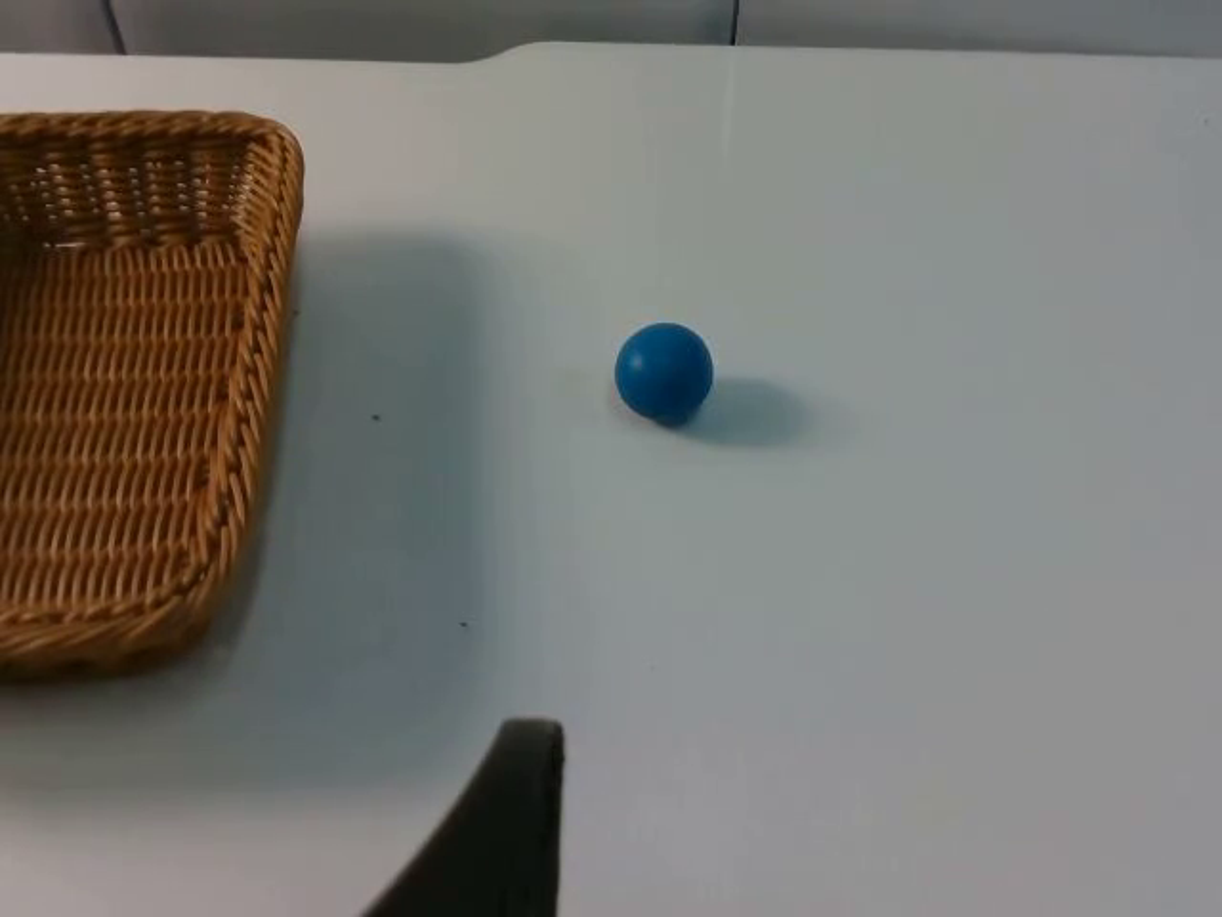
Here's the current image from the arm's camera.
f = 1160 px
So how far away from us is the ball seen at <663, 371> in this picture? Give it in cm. about 50.1 cm
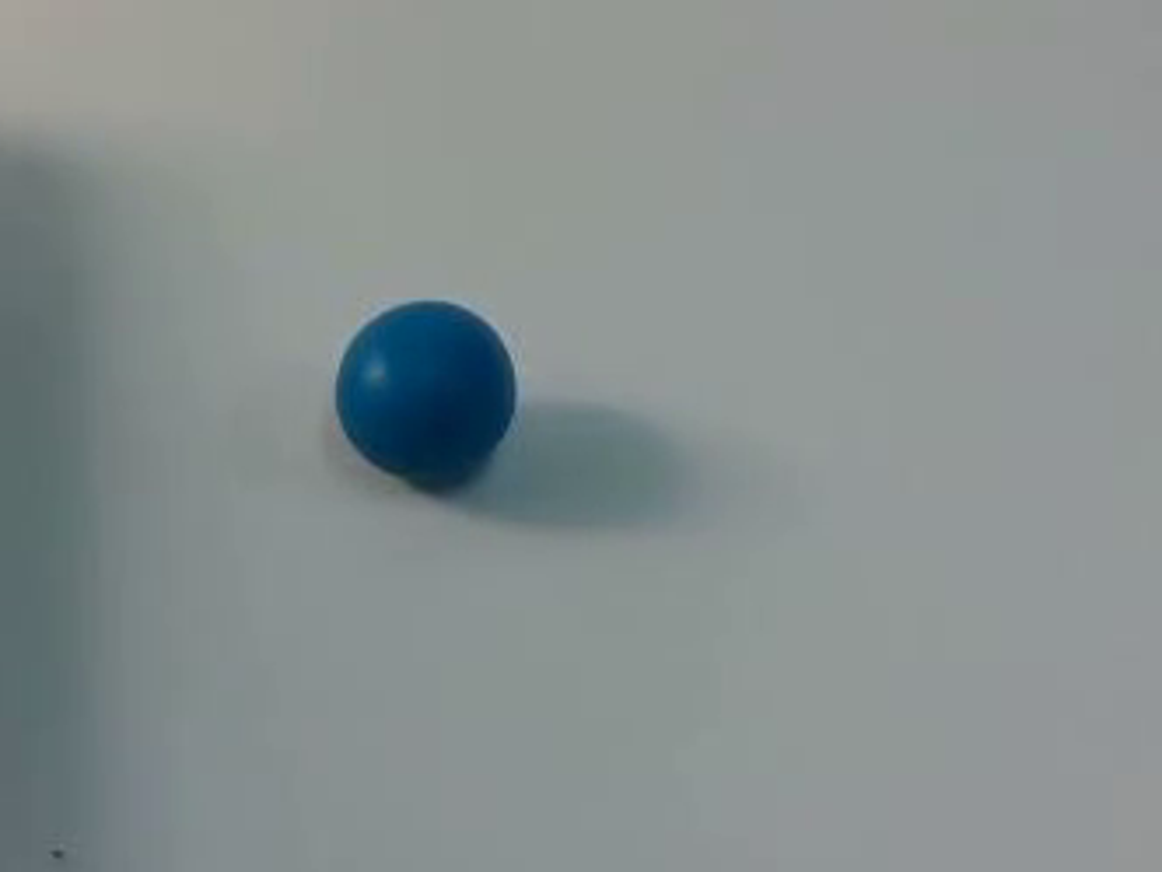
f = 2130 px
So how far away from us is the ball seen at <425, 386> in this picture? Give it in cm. about 50.0 cm
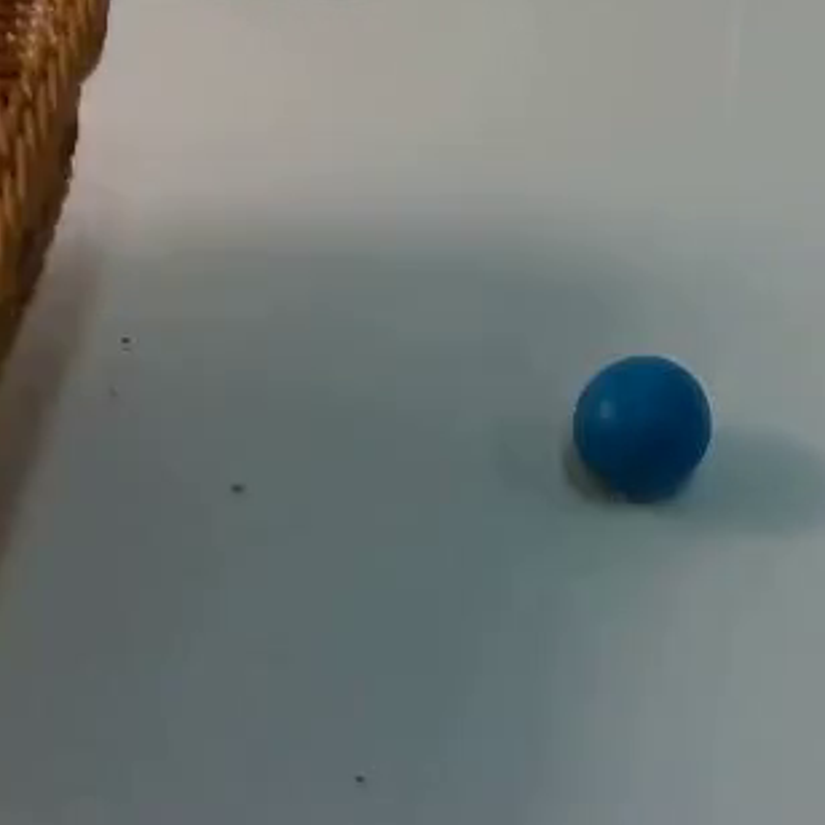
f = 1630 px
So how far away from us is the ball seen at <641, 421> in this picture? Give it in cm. about 50.0 cm
